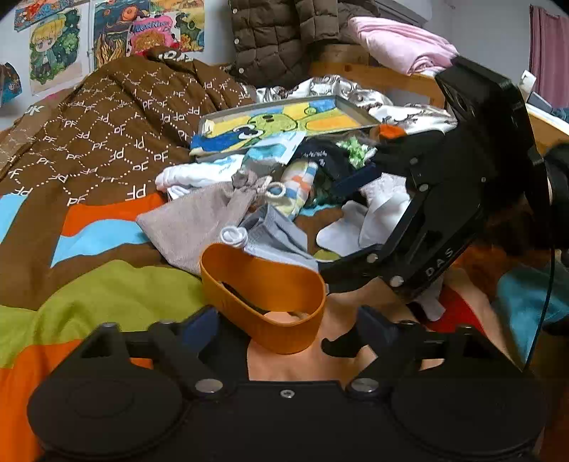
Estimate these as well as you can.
viewer distance to the surface at column 94, row 79	56.0 cm
the striped quilt at column 107, row 299 range from camera	15.8 cm
the picture tray at column 285, row 121 distance from lens	58.9 cm
